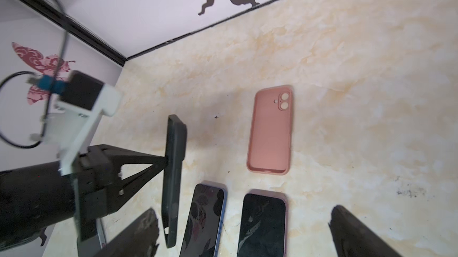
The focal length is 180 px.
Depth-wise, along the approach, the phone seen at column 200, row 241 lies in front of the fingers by 4.5 in.
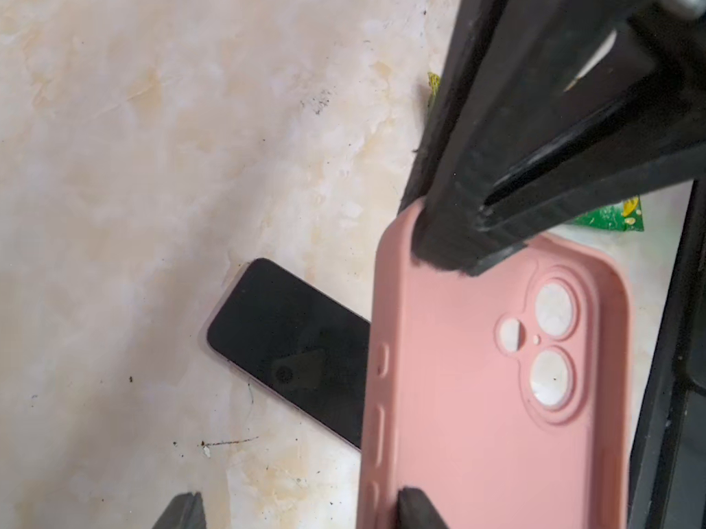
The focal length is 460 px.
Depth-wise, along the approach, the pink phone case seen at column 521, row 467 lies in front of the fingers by 0.7 in.
